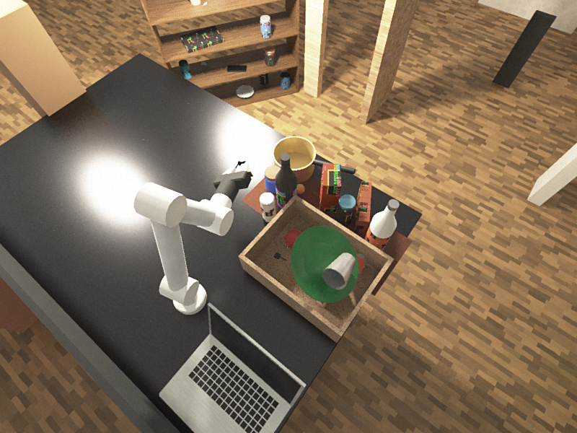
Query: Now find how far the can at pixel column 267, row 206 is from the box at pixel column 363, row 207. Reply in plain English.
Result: approx 342 millimetres
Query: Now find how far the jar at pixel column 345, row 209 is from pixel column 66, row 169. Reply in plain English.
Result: approx 1186 millimetres
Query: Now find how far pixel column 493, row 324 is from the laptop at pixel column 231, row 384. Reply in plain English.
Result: approx 1471 millimetres
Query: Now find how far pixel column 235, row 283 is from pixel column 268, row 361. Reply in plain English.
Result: approx 350 millimetres
